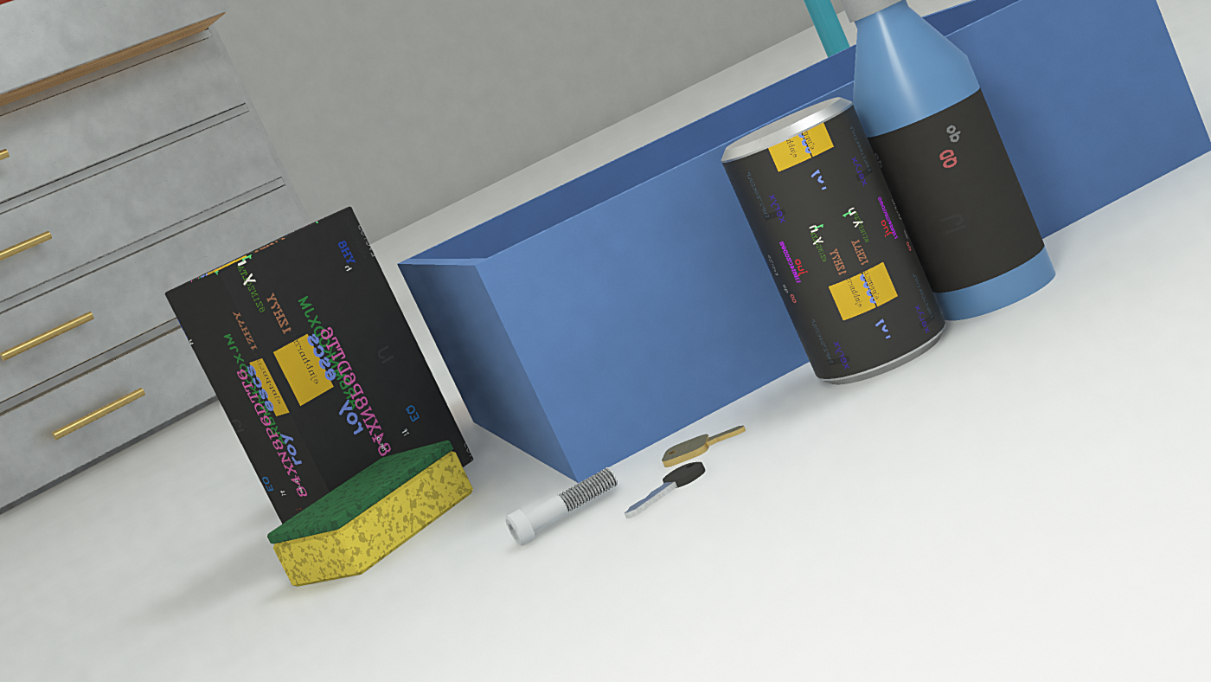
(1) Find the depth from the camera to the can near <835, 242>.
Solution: about 69.7cm
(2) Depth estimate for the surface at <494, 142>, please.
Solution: about 496.6cm
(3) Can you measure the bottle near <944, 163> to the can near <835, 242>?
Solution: about 6.9cm
